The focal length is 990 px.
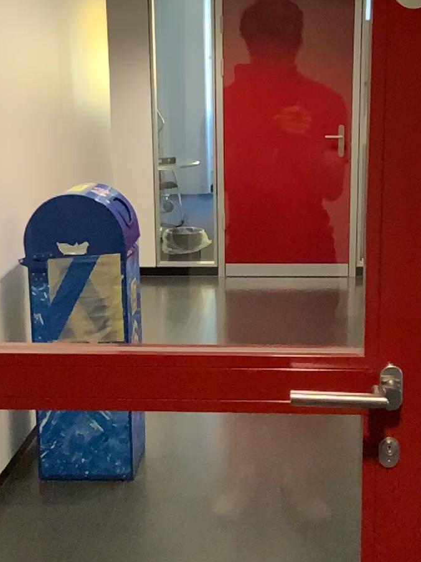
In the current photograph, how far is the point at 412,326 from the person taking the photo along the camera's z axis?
57.1 inches

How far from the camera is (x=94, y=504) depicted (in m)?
3.58

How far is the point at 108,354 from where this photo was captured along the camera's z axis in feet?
4.96

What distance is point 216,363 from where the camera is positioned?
4.88 ft

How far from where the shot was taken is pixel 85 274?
144 inches

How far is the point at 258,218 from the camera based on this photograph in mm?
3232

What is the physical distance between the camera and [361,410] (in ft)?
4.74

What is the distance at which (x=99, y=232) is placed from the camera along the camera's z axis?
362 centimetres

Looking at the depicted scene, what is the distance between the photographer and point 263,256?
3209mm
